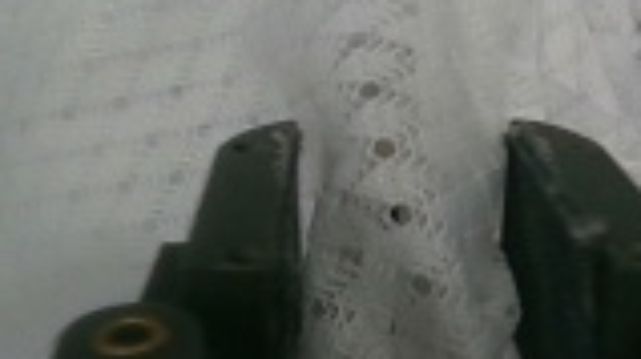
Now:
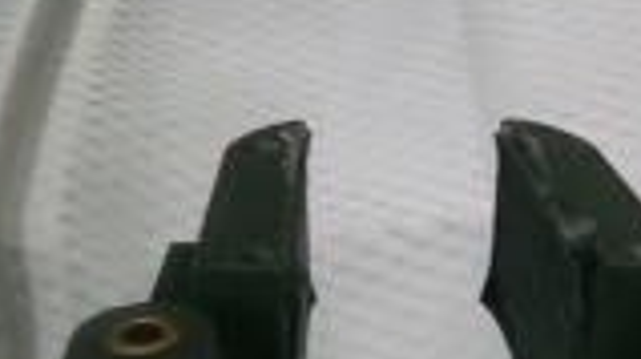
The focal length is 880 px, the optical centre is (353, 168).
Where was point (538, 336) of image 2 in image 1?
on the gripper
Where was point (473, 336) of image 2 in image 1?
out of view
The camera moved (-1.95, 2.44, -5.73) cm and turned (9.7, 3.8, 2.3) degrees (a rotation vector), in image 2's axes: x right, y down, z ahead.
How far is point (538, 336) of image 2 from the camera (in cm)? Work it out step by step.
Match in image 1: it moves with the camera, so can't triangulate
Depth ≈ 8.9 cm
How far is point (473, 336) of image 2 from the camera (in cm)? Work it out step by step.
Match in image 1: out of view, so can't triangulate
Depth ≈ 20.8 cm
